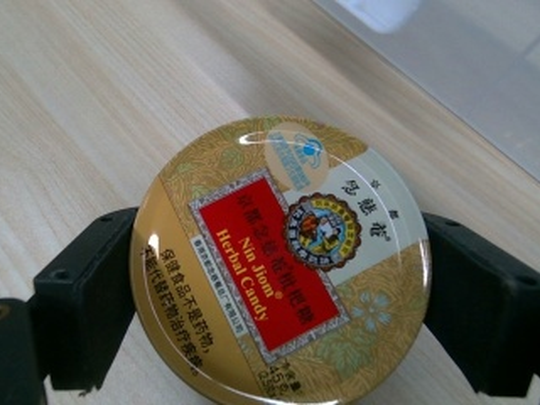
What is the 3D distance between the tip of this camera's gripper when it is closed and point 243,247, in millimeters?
35

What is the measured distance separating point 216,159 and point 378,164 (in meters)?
0.036

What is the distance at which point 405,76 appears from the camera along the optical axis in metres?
0.162

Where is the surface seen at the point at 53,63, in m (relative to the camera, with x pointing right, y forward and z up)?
(-0.097, 0.155, 0.063)

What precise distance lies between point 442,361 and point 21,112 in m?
0.189

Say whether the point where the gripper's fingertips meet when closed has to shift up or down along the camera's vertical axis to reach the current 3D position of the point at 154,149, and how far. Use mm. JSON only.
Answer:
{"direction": "up", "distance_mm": 28}

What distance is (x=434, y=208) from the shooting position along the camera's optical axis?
14.5 cm

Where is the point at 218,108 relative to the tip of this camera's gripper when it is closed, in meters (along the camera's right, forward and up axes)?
(-0.020, 0.040, 0.046)

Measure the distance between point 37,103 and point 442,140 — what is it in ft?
0.557

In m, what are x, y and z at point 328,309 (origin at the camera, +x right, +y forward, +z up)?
(0.012, 0.077, -0.022)

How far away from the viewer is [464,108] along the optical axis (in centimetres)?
15.9

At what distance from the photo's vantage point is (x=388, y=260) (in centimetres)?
8.0

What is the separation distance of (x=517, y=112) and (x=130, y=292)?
0.164 metres

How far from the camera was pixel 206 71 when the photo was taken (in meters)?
0.158

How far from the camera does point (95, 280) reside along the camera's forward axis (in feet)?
0.213

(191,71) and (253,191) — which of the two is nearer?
(253,191)

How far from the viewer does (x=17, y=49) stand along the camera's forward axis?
15.7 cm

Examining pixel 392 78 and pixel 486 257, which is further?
pixel 392 78

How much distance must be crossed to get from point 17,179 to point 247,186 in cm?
11.2

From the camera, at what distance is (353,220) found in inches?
3.19

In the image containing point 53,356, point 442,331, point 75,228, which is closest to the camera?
point 53,356

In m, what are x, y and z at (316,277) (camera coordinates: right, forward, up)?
(0.010, 0.078, -0.016)

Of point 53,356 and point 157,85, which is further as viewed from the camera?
point 157,85

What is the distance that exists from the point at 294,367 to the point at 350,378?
0.011 m

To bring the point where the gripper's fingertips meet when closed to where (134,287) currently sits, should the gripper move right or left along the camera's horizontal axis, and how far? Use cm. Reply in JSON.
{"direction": "left", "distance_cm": 2.7}

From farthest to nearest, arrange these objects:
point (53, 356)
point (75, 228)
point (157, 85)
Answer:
point (157, 85), point (75, 228), point (53, 356)

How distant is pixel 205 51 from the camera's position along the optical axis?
16.1cm
